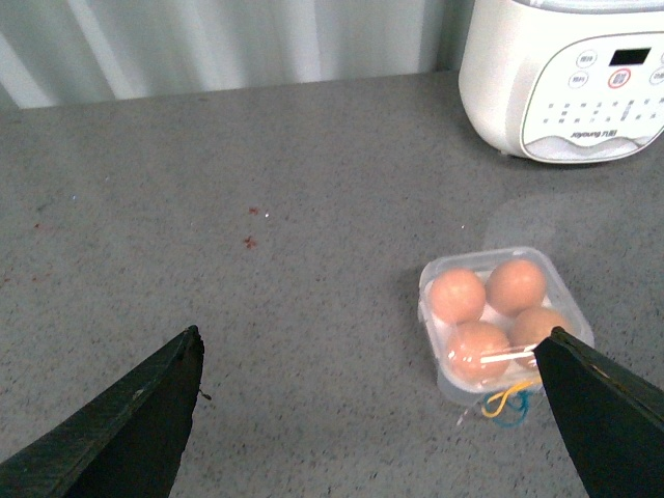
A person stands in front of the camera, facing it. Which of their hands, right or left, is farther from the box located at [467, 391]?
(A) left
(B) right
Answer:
(B) right
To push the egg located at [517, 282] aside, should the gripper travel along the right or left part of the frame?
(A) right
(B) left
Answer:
(A) right
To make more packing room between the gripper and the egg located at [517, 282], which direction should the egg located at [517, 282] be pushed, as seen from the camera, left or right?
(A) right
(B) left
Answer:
(A) right
